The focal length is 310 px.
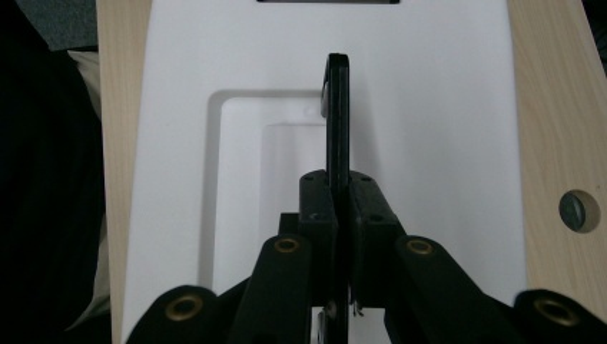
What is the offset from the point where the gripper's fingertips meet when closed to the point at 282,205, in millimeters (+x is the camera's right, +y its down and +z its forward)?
(-17, 7, 12)

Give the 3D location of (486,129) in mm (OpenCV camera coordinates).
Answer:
(72, -17, 123)

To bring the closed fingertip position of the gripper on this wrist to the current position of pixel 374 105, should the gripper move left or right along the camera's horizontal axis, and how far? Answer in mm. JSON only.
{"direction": "right", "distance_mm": 21}

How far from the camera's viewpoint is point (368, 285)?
0.074 meters

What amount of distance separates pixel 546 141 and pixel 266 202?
0.388 m

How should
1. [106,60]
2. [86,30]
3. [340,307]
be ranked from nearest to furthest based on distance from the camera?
[340,307] → [106,60] → [86,30]

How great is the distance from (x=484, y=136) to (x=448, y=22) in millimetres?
50

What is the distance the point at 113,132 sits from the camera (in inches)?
13.31

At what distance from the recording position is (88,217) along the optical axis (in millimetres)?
372

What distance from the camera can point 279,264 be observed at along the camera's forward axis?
0.064 m

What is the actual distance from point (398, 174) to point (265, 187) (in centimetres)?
5.4

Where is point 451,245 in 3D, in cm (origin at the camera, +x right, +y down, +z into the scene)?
(5.6, 2.8, 11.8)

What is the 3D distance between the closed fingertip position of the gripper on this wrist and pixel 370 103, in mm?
43

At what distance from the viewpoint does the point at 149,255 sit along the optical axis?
4.75 inches

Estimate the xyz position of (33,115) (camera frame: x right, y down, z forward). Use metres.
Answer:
(-0.309, -0.065, 0.354)

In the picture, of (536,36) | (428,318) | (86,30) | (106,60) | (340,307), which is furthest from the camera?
(86,30)

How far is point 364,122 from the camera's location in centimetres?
12.9

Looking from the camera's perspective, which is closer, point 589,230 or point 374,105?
point 374,105

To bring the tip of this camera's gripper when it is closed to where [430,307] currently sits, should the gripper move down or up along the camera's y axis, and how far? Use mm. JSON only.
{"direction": "down", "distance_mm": 16}

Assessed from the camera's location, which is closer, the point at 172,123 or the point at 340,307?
the point at 340,307

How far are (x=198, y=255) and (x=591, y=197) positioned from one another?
0.445 metres

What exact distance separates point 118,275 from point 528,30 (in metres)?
0.555

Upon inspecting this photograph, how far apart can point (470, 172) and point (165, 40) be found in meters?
0.141

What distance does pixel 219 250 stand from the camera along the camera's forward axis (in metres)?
0.126

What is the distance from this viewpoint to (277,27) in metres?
0.133

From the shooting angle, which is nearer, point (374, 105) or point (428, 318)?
point (428, 318)

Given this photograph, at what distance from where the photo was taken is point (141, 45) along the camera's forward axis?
357 mm
